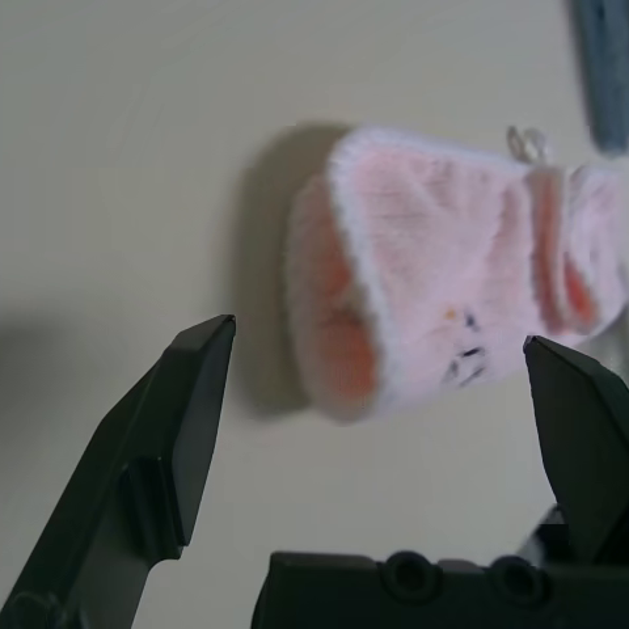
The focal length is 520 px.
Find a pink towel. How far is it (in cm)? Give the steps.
Pixel: (435, 252)
Opposite edges: (443, 143), (463, 384)
Size in the image = sqrt((463 - 443)^2 + (384 - 143)^2) = 242 px
Actual size: about 10.6 cm
Depth = focal length * actual size / size in the image = 520 * 10.6 / 242 = 22.8 cm
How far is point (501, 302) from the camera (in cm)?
25.7
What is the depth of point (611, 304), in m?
0.352
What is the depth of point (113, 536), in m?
0.068
